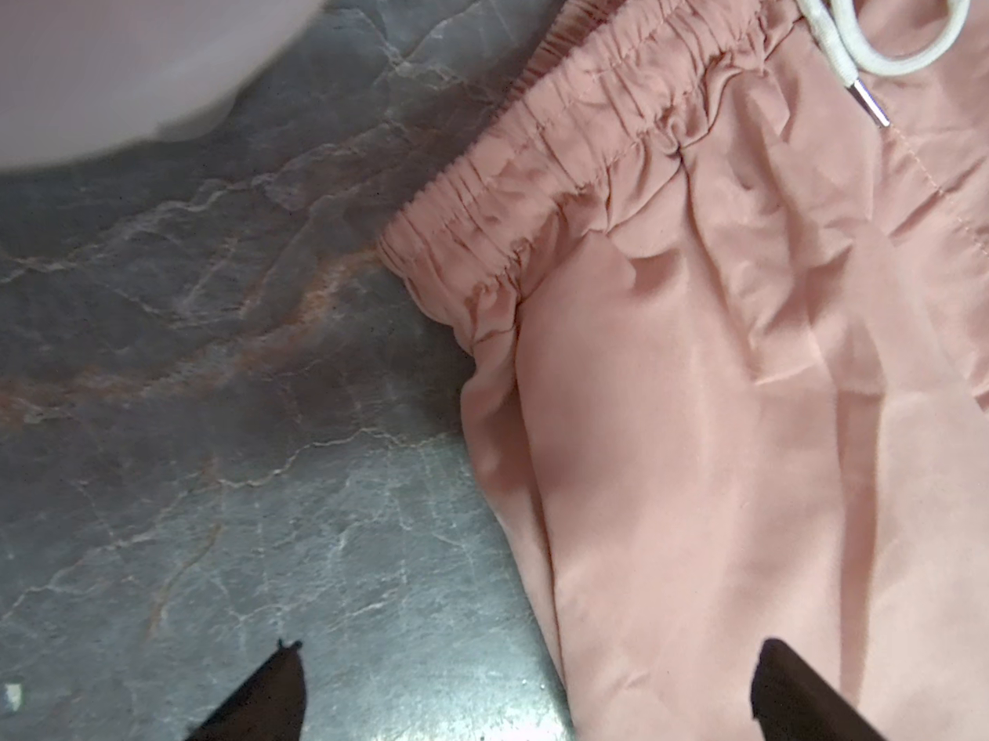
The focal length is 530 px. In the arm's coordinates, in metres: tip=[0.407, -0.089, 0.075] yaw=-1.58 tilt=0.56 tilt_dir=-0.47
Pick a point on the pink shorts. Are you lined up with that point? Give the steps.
Pink shorts: pixel (878, 389)
Spot straight below the gripper: (466, 562)
Gap right in the image ≈ 0.120 m
Gap up in the image ≈ 0.047 m
Image right, in the arm's axes = (cos(yaw), sin(yaw)) = (cos(-1.58), sin(-1.58)) = (-0.009, -1.000)
Image up, in the arm's axes = (-sin(yaw), cos(yaw)) = (1.000, -0.009)
Move = gap right × image right + gap up × image up = 0.120 × (-0.009, -1.000) + 0.047 × (1.000, -0.009) = (0.046, -0.120) m
Target = tip + move = (0.407, -0.089) + (0.046, -0.120) = (0.453, -0.209) m
Distance to move = √(0.046² + (-0.120)²) = 0.129 m
Lined up (within 0.02 m)? 0.129 ≥ 0.02, so no
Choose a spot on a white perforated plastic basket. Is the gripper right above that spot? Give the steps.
White perforated plastic basket: pixel (27, 50)
Spot straight below the gripper: (466, 562)
Gap right in the image ≈ -0.052 m
Gap up in the image ≈ 0.074 m
Image right, in the arm's axes = (cos(yaw), sin(yaw)) = (cos(-1.58), sin(-1.58)) = (-0.009, -1.000)
Image up, in the arm's axes = (-sin(yaw), cos(yaw)) = (1.000, -0.009)
Move = gap right × image right + gap up × image up = -0.052 × (-0.009, -1.000) + 0.074 × (1.000, -0.009) = (0.074, 0.051) m
Target = tip + move = (0.407, -0.089) + (0.074, 0.051) = (0.481, -0.038) m
Distance to move = √(0.074² + 0.051²) = 0.090 m
Lined up (within 0.02 m)? 0.090 ≥ 0.02, so no
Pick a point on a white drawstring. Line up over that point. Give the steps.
White drawstring: pixel (836, 30)
Spot straight below the gripper: (466, 562)
Gap right in the image ≈ 0.110 m
Gap up in the image ≈ 0.151 m
Image right, in the arm's axes = (cos(yaw), sin(yaw)) = (cos(-1.58), sin(-1.58)) = (-0.009, -1.000)
Image up, in the arm's axes = (-sin(yaw), cos(yaw)) = (1.000, -0.009)
Move = gap right × image right + gap up × image up = 0.110 × (-0.009, -1.000) + 0.151 × (1.000, -0.009) = (0.150, -0.111) m
Target = tip + move = (0.407, -0.089) + (0.150, -0.111) = (0.557, -0.200) m
Distance to move = √(0.150² + (-0.111)²) = 0.187 m
Lined up before the move (within 0.02 m)? 0.187 ≥ 0.02, so no
